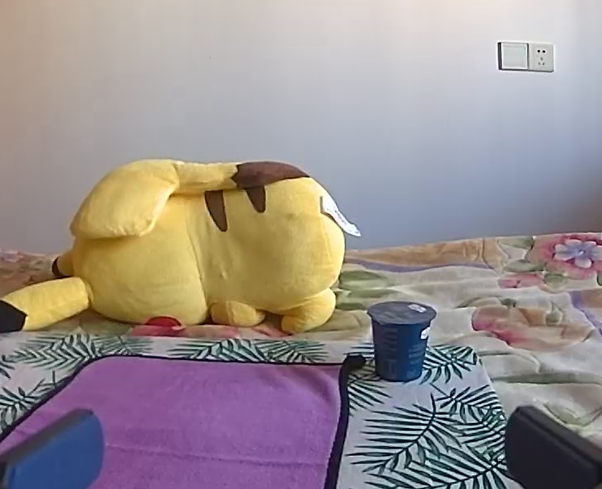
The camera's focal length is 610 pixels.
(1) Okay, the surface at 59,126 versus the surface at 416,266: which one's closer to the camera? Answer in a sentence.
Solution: In the comparison between the surface at 59,126 and the surface at 416,266, the closer to the camera is the surface at 416,266.
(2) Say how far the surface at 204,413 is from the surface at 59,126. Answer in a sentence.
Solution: The direct distance between the surface at 204,413 and the surface at 59,126 works out to 1.61m.
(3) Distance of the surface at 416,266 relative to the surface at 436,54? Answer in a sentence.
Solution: The straight-line distance between the surface at 436,54 and the surface at 416,266 is 0.92m.
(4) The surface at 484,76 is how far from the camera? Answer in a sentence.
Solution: The z-distance from the camera to the surface at 484,76 is 1.68m.
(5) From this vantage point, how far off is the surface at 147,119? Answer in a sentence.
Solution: By my estimate, the surface at 147,119 is 1.83m from the camera.
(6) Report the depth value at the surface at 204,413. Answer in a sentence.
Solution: The camera sees the surface at 204,413 at a depth of 0.52m.
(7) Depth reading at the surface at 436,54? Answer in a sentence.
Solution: In this image, the depth of the surface at 436,54 is roughly 1.69m.
